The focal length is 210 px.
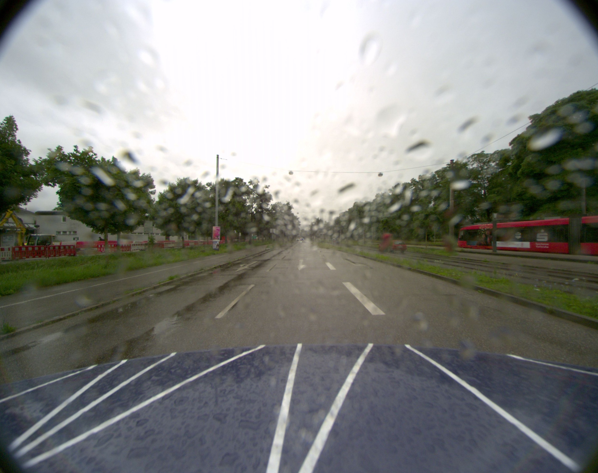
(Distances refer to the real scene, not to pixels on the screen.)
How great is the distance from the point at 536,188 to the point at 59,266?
160 feet

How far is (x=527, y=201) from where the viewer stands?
1093 inches

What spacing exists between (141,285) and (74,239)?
4399 cm

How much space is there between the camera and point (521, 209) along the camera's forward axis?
31388 millimetres

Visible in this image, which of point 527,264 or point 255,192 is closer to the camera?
point 527,264

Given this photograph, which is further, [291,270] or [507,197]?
[507,197]

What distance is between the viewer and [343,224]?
5394 cm

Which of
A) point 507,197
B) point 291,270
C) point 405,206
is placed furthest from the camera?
point 405,206

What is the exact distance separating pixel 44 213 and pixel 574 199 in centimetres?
7804

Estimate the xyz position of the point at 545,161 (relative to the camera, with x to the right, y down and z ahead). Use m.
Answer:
(29.95, -9.43, 25.66)

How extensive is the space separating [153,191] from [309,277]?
19.6m

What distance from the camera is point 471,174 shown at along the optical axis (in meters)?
39.5

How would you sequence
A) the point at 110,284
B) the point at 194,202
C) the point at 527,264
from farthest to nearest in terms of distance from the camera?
the point at 194,202
the point at 527,264
the point at 110,284

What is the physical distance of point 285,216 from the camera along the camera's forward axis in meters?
54.7

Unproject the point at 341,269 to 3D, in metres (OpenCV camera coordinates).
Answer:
(2.17, 1.58, 10.96)

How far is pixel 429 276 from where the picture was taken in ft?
26.0

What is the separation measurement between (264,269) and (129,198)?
7071 millimetres

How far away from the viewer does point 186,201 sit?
28.4 m

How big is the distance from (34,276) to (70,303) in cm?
310

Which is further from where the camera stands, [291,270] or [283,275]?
[291,270]

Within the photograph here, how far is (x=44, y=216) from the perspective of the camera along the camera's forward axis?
36.3 metres

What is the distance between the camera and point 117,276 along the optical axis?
9.56 m

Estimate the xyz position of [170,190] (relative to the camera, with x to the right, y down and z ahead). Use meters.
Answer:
(-18.85, -7.02, 30.55)
